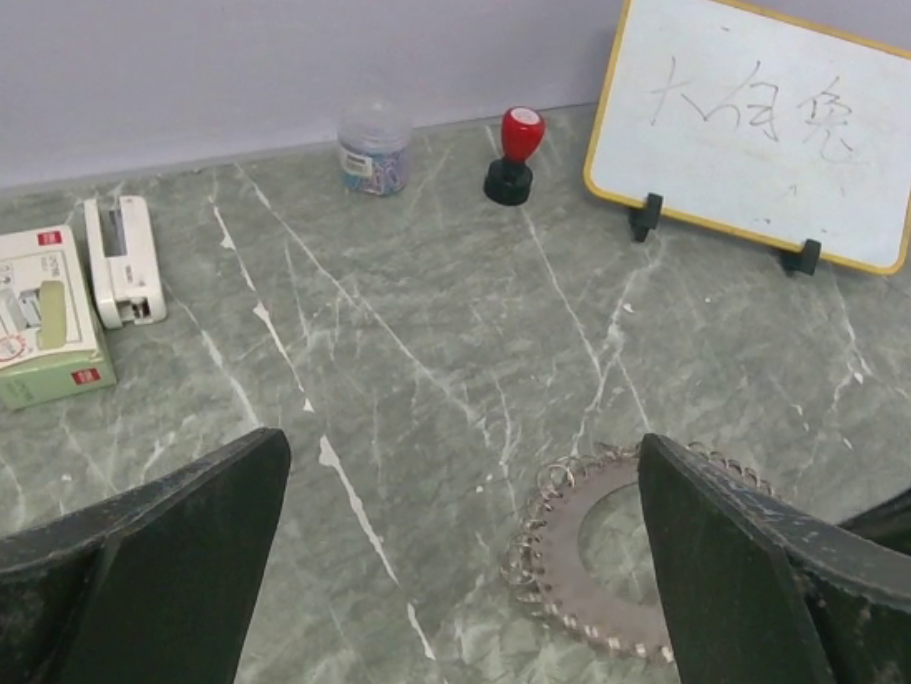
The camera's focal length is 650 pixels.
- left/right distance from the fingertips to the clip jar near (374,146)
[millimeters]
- 95 millimeters left.
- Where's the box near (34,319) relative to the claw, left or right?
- Left.
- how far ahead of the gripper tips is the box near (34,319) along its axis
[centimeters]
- ~16.7 centimeters.
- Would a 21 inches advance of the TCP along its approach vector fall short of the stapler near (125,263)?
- No.
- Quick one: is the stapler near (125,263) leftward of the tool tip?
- Yes.
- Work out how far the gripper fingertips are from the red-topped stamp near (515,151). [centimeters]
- ~42.9 centimeters.
